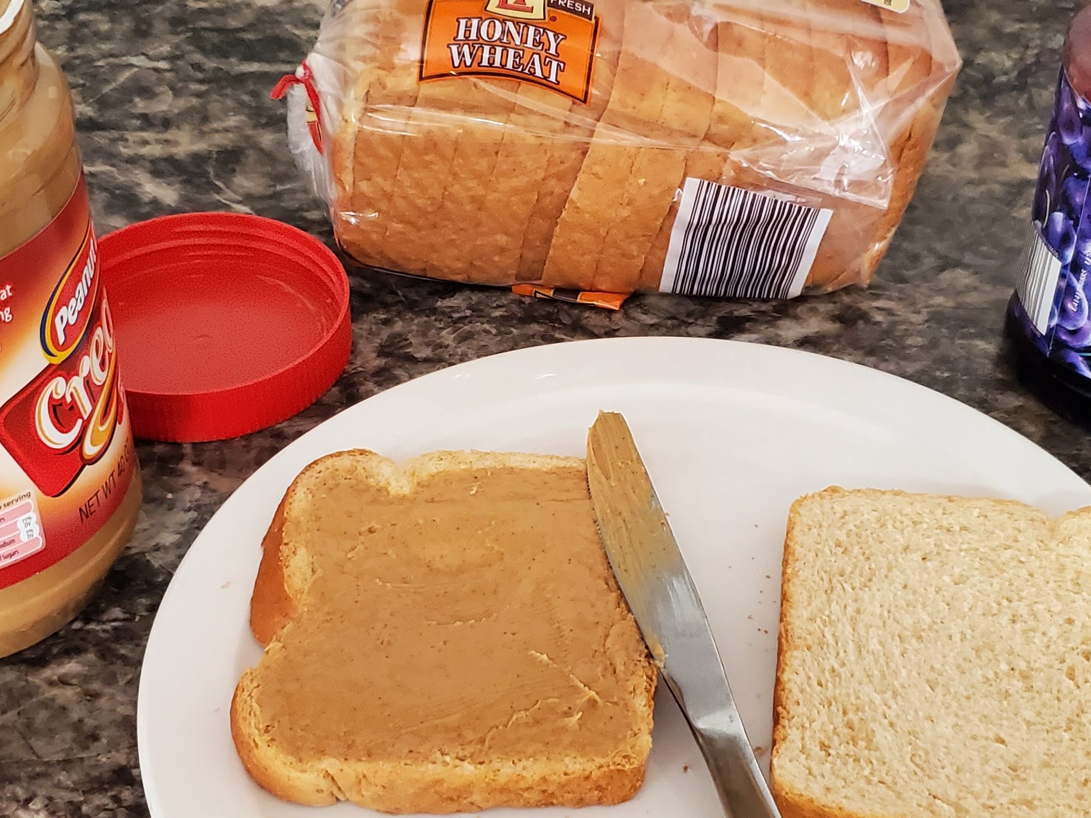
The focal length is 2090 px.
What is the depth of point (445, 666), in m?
0.509
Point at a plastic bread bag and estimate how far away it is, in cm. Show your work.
Location: (621, 95)
Edge pixels: (278, 89), (943, 102)
Span in the image = √((943 − 278)² + (102 − 89)²) = 665 px
True span ≈ 20.1 cm
Depth = focal length × true span ÷ span in the image = 2090 × 20.1 ÷ 665 = 63.2 cm
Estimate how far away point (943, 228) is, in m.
0.704
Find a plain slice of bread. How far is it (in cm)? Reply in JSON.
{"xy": [983, 691], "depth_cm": 51.5}
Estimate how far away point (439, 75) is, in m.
0.619
